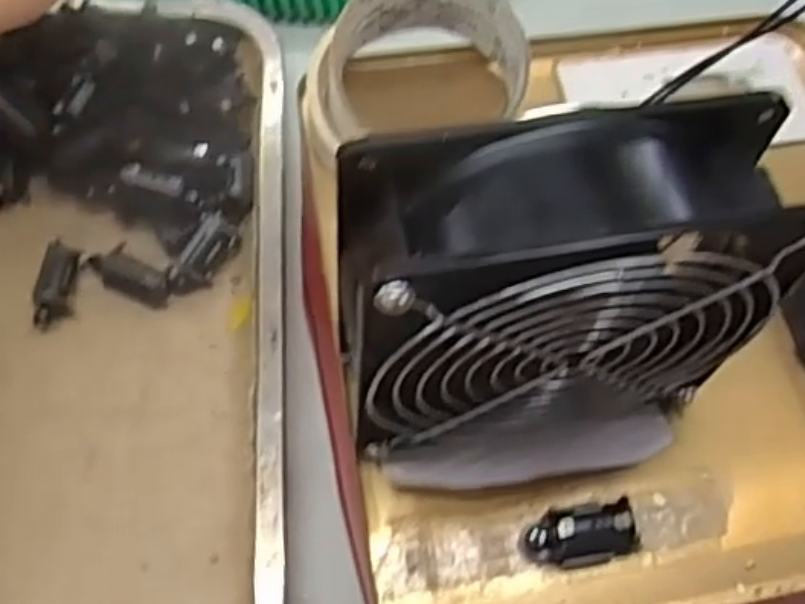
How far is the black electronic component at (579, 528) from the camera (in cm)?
27.6
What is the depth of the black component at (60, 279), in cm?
36.6
